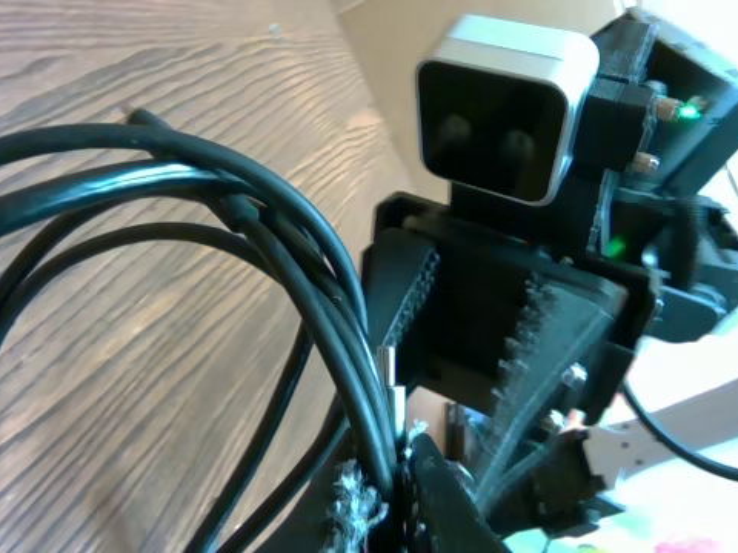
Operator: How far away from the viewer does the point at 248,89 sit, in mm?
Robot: 438
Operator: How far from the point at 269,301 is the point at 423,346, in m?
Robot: 0.191
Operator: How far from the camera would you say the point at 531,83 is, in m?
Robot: 0.119
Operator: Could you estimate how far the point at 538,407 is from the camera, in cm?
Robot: 13.6
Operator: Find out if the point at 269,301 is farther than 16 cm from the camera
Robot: yes
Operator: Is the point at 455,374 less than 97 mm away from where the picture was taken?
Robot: no
